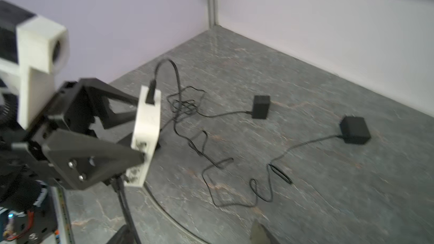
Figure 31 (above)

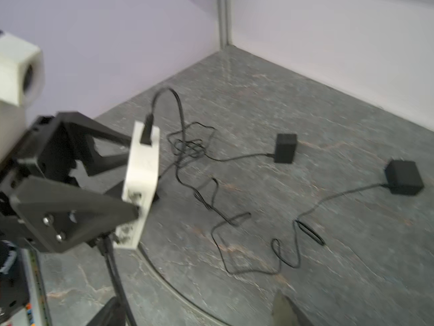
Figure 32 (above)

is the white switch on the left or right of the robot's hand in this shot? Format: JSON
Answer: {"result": "left"}
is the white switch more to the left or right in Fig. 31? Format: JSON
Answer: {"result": "left"}
